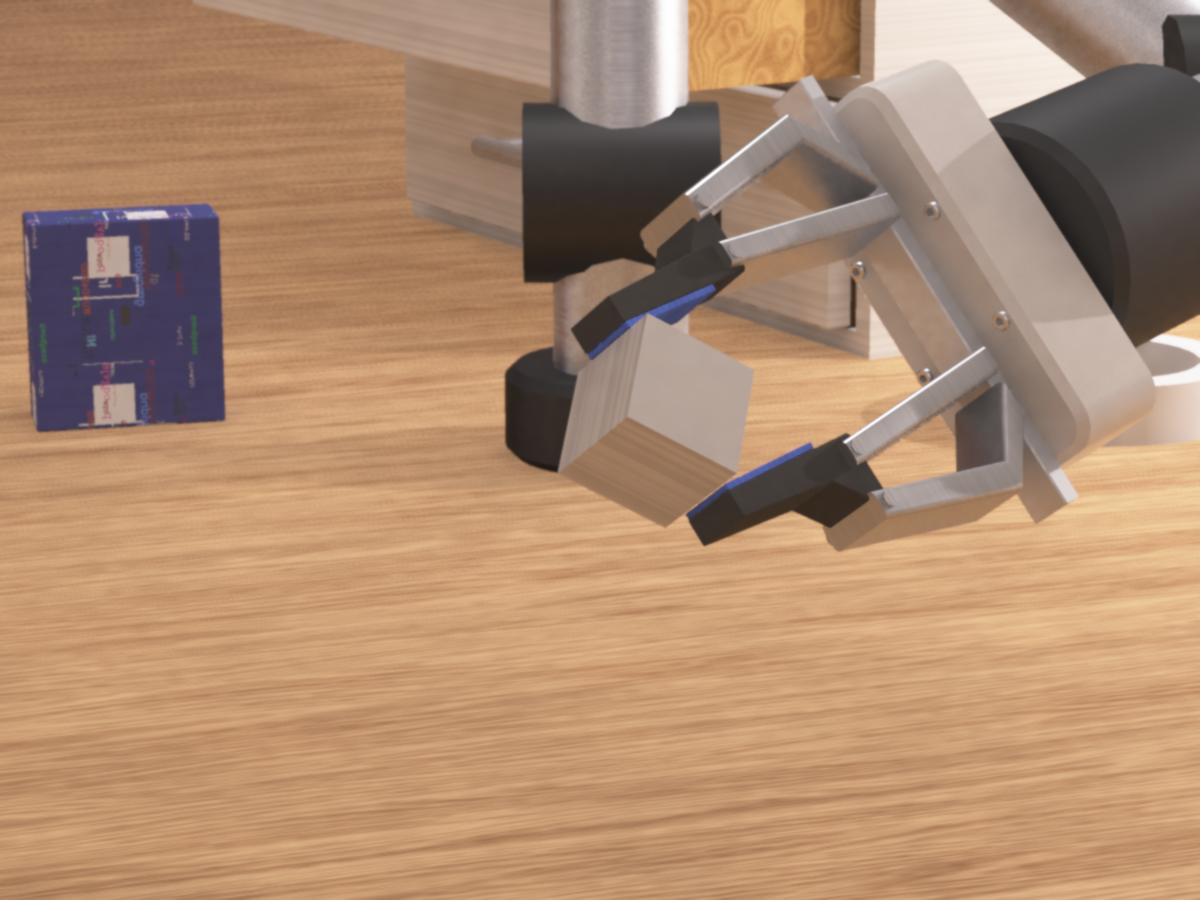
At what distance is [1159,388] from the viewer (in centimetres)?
128.8

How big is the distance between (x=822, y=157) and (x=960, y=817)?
0.18m

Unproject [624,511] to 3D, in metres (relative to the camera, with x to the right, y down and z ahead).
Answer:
(0.009, 0.022, 1.202)

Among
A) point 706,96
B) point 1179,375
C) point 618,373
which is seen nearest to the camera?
point 618,373

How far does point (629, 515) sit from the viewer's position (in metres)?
1.20

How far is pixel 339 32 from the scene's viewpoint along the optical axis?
1542mm

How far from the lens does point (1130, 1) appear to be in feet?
3.33

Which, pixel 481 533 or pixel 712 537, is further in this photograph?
pixel 481 533

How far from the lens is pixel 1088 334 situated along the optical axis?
0.87 m

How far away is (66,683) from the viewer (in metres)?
1.01

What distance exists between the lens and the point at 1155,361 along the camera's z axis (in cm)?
136.5

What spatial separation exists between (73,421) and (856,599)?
376mm

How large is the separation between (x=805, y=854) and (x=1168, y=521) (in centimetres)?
35.7

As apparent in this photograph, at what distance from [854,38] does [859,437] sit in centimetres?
62.9

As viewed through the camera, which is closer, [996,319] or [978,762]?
[996,319]

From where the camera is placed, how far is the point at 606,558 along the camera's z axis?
3.750 feet

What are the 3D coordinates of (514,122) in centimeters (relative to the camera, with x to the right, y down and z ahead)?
(-4.3, -16.4, 165.6)
